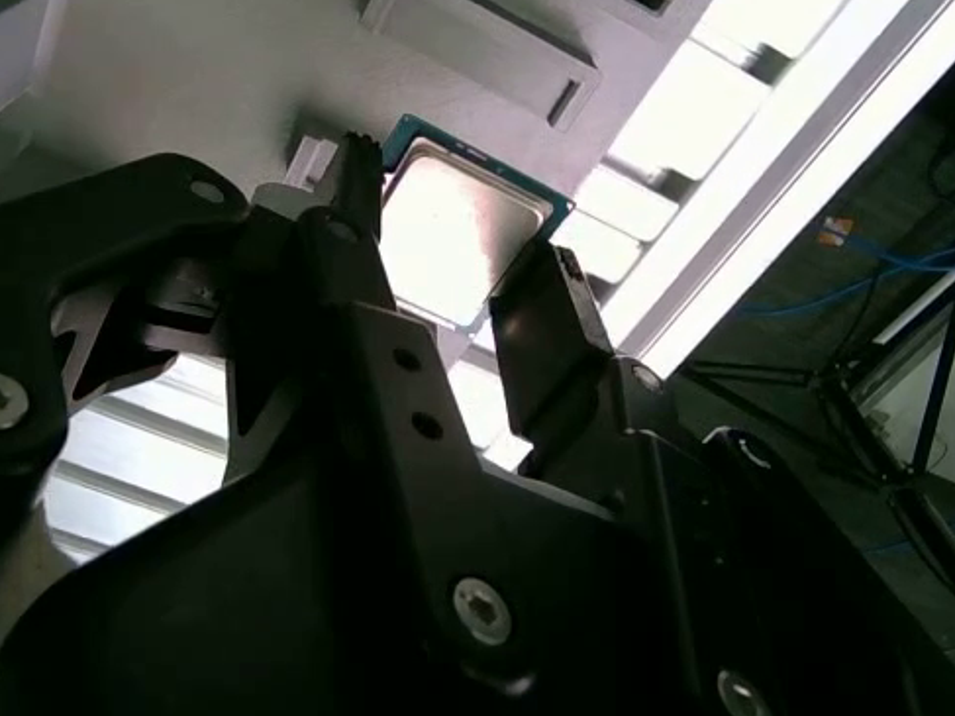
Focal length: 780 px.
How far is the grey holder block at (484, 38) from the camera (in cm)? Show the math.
True size ≈ 1.6 cm
Opposite edges: (465, 76), (497, 15)
Apparent size = √((497 − 465)² + (76 − 15)²) = 69 px
Distance = focal length × true size ÷ apparent size = 780 × 1.6 ÷ 69 = 18.1 cm
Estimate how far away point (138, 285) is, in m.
0.10
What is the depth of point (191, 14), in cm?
19.3
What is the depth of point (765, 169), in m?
0.22
